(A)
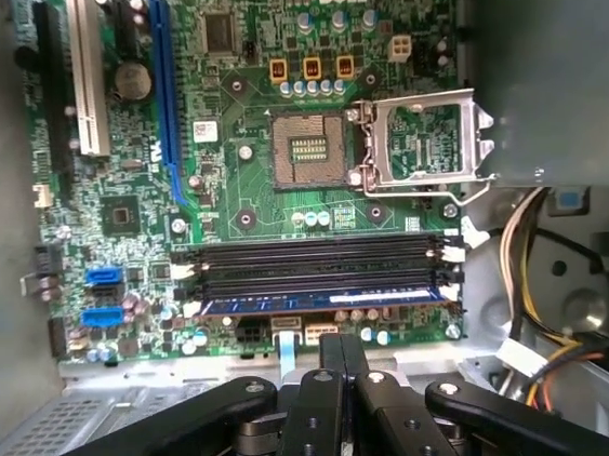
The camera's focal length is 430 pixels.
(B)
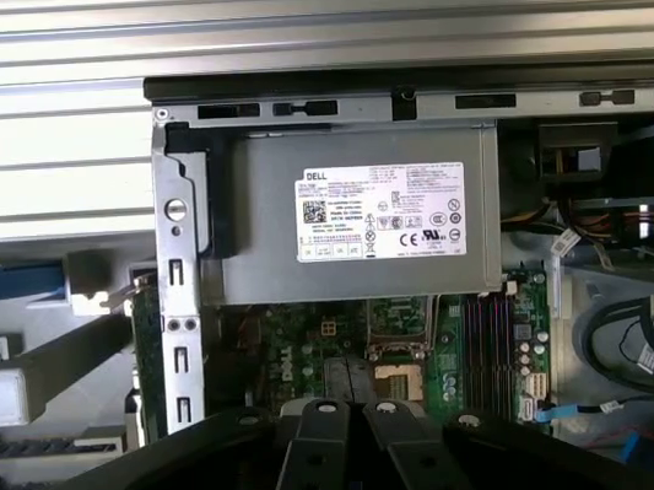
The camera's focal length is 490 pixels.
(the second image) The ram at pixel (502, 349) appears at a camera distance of 37.0 centimetres.
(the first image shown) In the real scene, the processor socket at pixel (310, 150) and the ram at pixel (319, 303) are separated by 8.5 centimetres, point to point.
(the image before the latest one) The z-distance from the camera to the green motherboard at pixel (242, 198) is 24.6 centimetres.
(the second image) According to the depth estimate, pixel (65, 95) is 36.6 centimetres from the camera.
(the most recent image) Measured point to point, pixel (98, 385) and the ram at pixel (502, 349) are 31.1 centimetres apart.
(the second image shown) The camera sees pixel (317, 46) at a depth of 37.0 centimetres.
